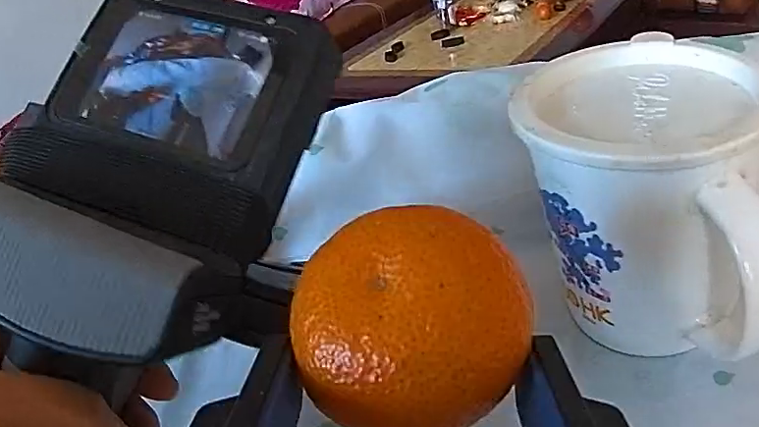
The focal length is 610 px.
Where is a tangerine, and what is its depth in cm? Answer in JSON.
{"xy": [413, 320], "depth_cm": 10.0}
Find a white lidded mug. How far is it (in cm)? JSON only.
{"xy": [654, 197], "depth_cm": 17.1}
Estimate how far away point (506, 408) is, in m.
0.213
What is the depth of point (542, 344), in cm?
10.9
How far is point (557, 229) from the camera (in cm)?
21.3
